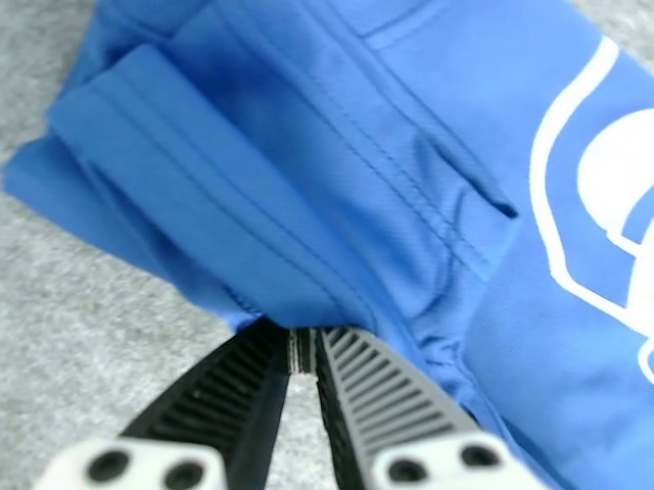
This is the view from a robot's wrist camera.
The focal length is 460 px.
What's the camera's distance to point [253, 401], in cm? about 9.2cm
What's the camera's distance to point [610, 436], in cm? about 15.5cm
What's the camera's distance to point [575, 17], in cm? about 13.2cm
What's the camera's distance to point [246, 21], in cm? about 12.7cm
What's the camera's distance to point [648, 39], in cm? about 14.3cm
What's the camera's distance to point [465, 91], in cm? about 13.6cm
